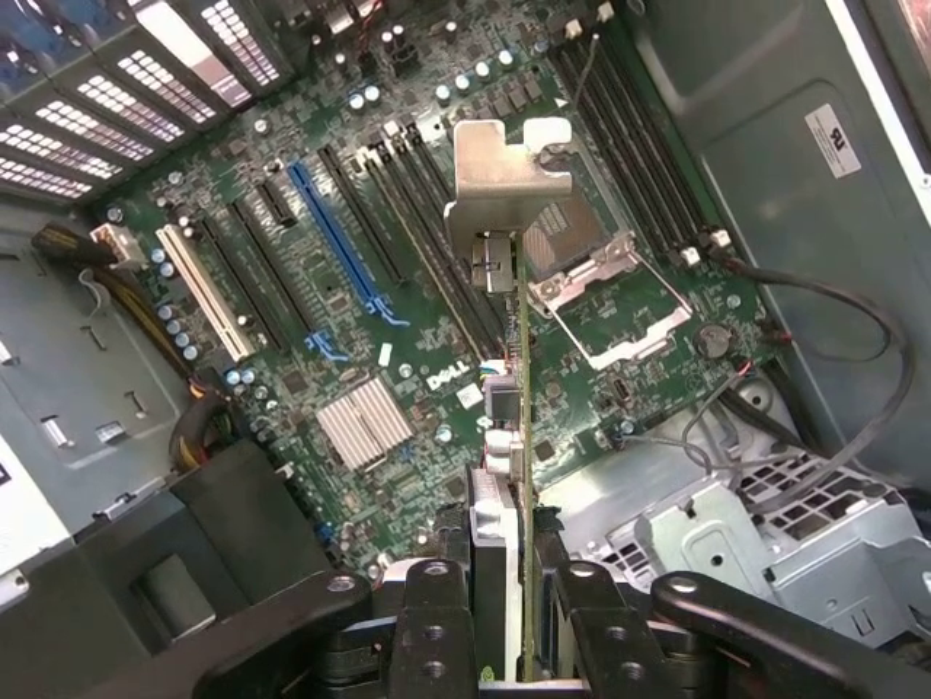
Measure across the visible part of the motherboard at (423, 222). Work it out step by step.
Actual span: about 29.2 cm
Edges: (318, 46), (573, 471)
Span in pixels = sqrt((573 - 318)^2 + (471 - 46)^2) = 496 px
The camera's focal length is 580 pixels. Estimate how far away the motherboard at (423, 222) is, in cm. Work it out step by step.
Distance = focal length * actual span / span in pixels = 580 * 29.2 / 496 = 34.1 cm
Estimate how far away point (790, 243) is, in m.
0.299
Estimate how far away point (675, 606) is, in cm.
9.8
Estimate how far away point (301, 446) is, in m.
0.349
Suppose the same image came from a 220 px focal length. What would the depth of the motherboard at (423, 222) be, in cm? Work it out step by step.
Distance = focal length * actual span / span in pixels = 220 * 29.2 / 496 = 13.0 cm
